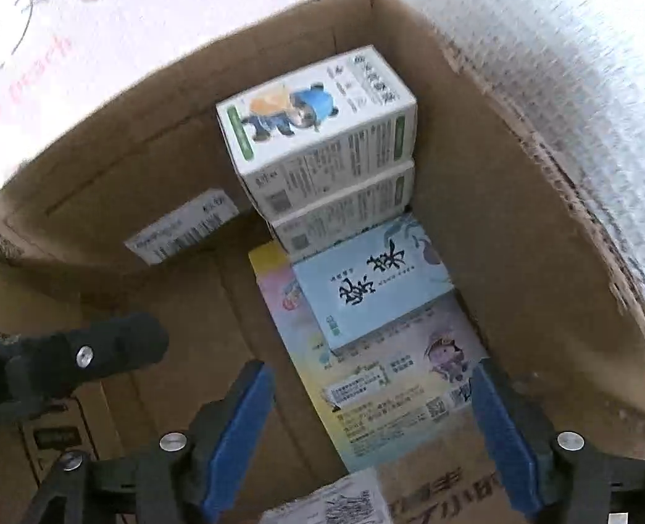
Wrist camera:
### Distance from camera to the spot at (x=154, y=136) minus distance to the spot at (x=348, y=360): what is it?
-0.071 metres

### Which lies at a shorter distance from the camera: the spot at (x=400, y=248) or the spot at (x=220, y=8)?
the spot at (x=400, y=248)

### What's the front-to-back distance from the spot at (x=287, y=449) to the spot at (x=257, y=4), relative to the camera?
0.051 metres

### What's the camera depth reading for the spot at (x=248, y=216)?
0.279 metres

